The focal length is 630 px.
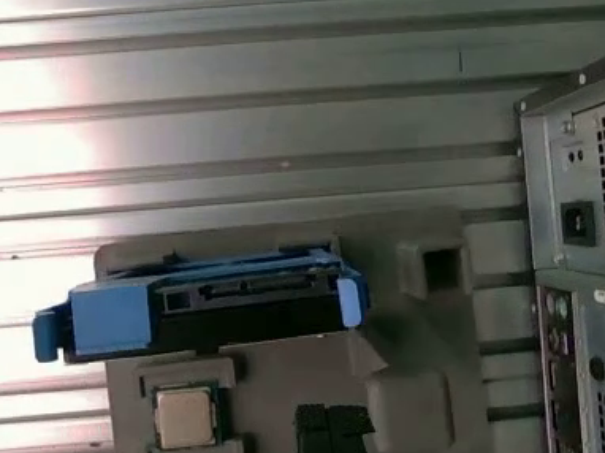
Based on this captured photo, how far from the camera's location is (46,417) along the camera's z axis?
0.375 meters

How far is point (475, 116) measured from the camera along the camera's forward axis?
0.383m

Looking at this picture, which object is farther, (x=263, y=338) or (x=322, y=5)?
(x=322, y=5)

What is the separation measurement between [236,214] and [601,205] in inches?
7.83

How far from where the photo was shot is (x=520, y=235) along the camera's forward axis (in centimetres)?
38.4

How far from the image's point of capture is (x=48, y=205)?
14.69 inches

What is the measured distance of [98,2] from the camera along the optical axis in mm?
373

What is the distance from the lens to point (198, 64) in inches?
14.79

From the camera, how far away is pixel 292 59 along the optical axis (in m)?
0.378

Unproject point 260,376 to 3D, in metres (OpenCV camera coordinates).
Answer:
(-0.025, 0.087, 0.370)

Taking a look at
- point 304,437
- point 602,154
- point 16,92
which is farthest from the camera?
point 16,92

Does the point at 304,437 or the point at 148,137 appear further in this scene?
the point at 148,137

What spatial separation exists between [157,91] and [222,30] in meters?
0.054

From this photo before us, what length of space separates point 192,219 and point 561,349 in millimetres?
221

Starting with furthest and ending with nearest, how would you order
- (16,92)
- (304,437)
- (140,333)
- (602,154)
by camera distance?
(16,92) > (602,154) > (140,333) > (304,437)

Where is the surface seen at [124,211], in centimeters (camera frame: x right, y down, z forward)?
(-10.7, -0.9, 37.5)

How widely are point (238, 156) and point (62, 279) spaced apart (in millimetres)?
128

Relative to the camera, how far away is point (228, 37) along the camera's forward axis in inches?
14.85

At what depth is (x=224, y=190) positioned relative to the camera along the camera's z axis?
1.237ft

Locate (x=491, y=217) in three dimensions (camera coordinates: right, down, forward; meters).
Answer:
(0.115, -0.006, 0.385)

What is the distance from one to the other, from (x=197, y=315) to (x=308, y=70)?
205mm

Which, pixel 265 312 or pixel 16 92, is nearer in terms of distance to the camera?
pixel 265 312

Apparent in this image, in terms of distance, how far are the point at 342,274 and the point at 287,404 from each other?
17.3cm
